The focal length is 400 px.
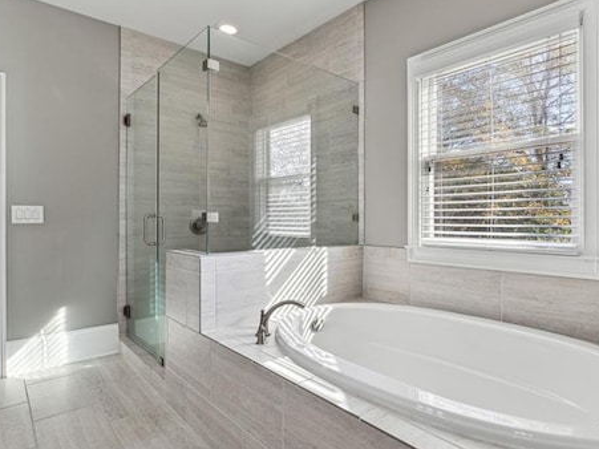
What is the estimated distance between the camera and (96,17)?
3174 mm

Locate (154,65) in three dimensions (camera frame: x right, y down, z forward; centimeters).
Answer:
(-120, -134, 348)

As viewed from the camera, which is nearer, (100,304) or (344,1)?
(344,1)

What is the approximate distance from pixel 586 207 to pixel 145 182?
2767mm

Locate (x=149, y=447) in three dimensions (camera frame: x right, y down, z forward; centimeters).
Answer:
(-67, 101, 194)

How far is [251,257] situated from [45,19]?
239 cm

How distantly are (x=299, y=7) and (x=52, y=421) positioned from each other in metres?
2.95

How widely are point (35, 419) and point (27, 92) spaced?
2.10 meters

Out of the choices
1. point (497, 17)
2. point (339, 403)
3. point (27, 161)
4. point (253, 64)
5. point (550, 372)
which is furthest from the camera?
point (27, 161)

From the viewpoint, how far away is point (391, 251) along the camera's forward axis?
257 centimetres

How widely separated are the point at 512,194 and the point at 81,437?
7.89 feet

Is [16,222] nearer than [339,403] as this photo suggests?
No

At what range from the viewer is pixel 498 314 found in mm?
1955

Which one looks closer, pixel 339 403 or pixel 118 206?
pixel 339 403

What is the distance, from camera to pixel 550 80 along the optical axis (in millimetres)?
1741

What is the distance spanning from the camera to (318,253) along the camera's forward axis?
255 centimetres

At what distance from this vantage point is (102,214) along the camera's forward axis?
3.26 metres

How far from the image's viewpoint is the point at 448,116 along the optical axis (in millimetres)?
2218

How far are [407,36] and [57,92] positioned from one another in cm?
251

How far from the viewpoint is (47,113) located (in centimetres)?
303

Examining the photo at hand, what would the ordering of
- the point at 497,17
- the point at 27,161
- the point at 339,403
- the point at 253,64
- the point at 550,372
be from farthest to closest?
the point at 27,161
the point at 253,64
the point at 497,17
the point at 550,372
the point at 339,403

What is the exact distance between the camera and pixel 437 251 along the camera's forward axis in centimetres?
226

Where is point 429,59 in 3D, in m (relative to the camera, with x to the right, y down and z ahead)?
(0.79, -1.00, 2.28)
